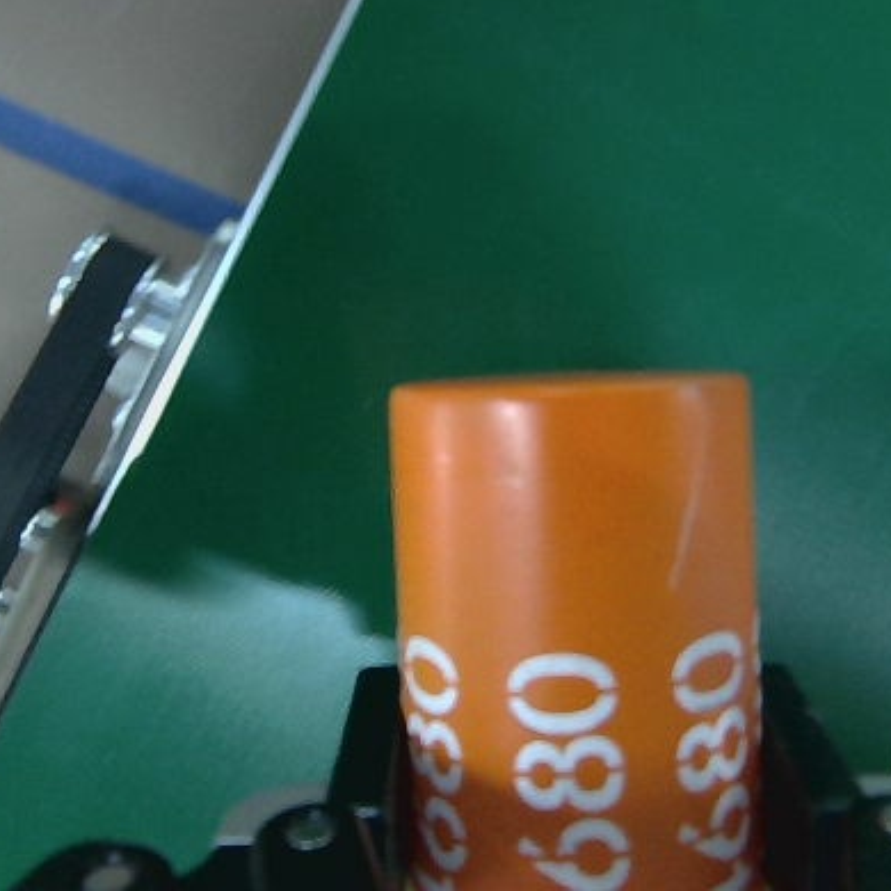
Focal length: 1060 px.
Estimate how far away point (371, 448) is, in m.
0.177
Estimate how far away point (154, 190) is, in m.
0.237
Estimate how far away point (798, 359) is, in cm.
18.2
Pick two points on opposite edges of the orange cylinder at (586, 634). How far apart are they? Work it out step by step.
Physical size ~ 4.4 cm
Opposite edges: (399, 641), (757, 629)
Apparent size = sqrt((757 - 399)**2 + (641 - 629)**2) = 358 px
